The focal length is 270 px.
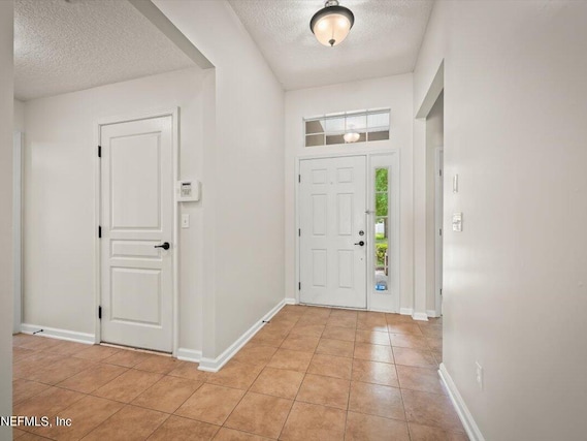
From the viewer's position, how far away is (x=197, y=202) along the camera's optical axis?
230cm

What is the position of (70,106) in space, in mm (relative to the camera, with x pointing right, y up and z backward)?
(-2420, 1230, -2876)

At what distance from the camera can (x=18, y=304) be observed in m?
3.01

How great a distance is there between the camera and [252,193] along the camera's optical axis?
9.46ft

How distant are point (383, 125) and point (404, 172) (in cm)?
72

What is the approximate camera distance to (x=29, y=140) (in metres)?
3.04

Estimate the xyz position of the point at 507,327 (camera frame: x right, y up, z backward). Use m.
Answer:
(0.92, -0.46, -1.18)

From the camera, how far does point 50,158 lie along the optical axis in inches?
116

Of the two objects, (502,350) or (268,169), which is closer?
(502,350)

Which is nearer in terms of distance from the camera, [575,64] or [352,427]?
[575,64]

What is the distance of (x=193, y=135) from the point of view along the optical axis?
2400 mm

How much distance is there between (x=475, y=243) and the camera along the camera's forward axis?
1533 millimetres

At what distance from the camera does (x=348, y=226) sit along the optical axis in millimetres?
3698

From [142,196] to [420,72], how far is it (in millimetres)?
3233

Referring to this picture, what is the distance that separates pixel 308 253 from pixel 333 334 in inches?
48.5

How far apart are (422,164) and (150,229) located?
126 inches

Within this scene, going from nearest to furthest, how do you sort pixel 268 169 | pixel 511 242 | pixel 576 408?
pixel 576 408 → pixel 511 242 → pixel 268 169

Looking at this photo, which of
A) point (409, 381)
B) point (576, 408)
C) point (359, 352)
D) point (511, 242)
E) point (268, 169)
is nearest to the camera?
point (576, 408)

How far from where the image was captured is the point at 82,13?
197cm

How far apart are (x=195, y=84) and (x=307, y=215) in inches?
84.5

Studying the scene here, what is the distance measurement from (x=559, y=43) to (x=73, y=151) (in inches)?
148

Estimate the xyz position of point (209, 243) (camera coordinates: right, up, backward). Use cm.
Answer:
(-69, -19, -220)

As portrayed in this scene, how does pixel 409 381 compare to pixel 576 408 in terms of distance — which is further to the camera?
pixel 409 381
